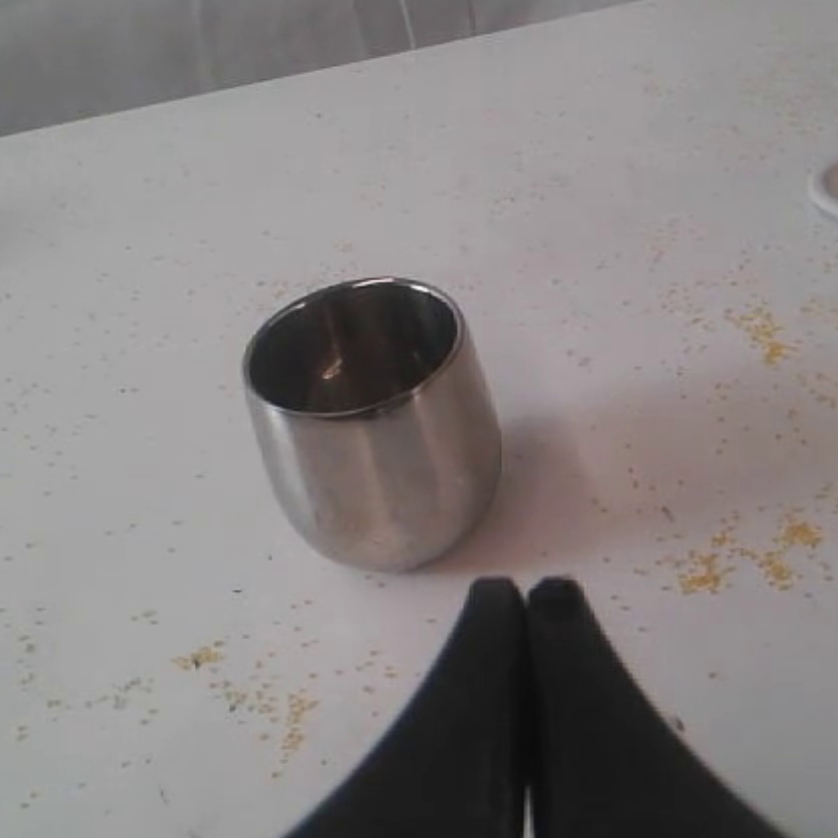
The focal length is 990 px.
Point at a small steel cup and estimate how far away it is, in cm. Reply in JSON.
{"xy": [373, 411], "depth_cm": 26.8}
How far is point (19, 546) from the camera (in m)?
0.35
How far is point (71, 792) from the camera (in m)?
0.28
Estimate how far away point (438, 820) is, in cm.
7.0
